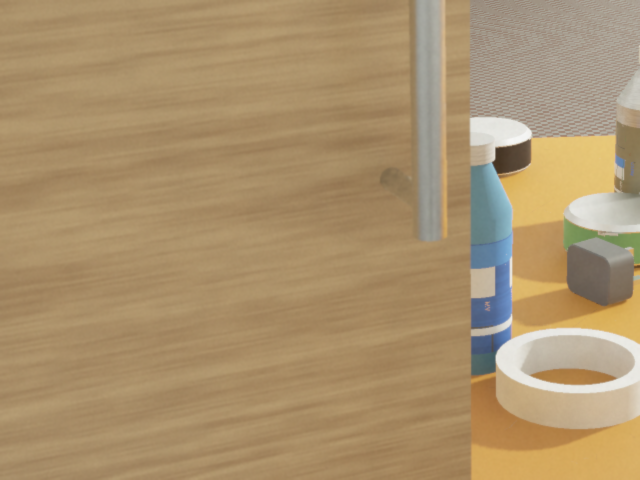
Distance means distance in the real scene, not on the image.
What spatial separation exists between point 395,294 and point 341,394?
0.04 m

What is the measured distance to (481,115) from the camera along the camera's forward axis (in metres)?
3.96

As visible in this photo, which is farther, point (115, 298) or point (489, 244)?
point (489, 244)

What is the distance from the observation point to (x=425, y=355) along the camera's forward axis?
0.55 meters

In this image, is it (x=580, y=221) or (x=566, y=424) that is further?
(x=580, y=221)

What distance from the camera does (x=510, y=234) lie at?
39.85 inches

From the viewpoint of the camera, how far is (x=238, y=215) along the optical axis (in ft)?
1.65

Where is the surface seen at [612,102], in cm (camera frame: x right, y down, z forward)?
(74.6, -35.1, 402.8)

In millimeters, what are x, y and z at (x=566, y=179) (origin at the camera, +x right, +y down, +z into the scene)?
(219, -54, 1401)

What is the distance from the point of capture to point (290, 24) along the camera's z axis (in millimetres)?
489

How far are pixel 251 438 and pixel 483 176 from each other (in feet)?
1.62

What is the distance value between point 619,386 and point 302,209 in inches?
19.22

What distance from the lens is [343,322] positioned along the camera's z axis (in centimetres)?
53.0

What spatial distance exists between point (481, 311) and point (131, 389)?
531mm

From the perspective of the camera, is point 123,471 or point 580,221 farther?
point 580,221

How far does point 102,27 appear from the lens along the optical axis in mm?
468

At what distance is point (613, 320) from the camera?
110.5 centimetres

